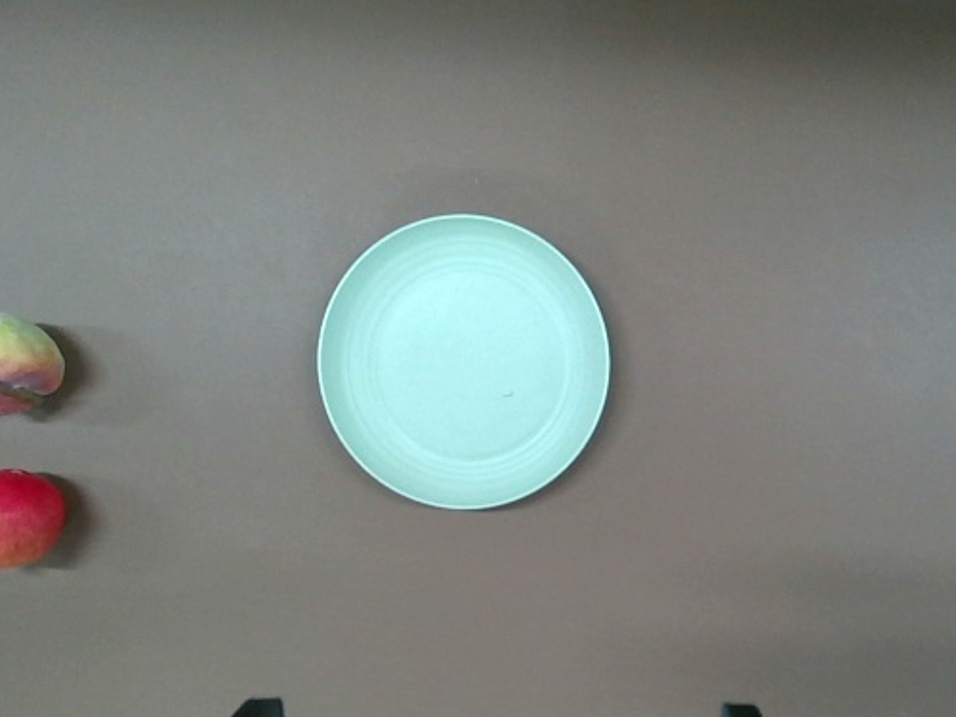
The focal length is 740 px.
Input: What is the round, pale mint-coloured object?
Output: It is a plate.
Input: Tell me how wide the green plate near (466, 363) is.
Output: Approximately 9.0 inches.
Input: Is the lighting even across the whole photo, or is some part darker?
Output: Darker along the top edge, especially top right.
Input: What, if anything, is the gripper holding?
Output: The gripper isn't holding anything.
